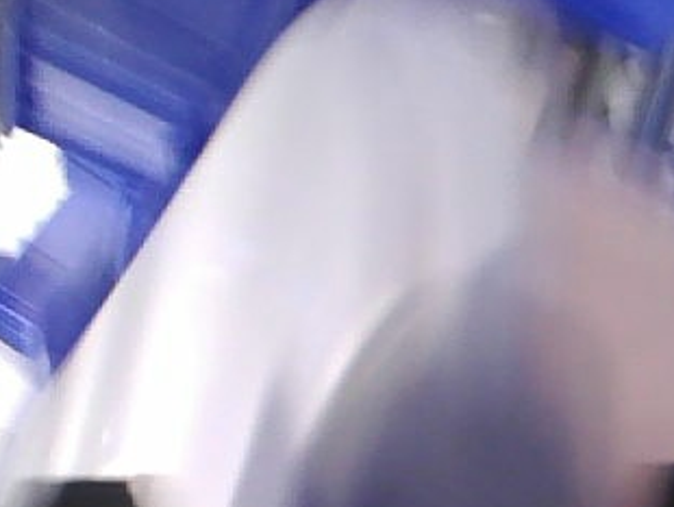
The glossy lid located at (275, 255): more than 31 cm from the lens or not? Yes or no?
No
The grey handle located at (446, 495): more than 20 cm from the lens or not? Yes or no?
No
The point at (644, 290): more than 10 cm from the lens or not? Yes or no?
Yes
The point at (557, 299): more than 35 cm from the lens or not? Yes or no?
No
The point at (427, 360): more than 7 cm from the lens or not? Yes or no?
Yes
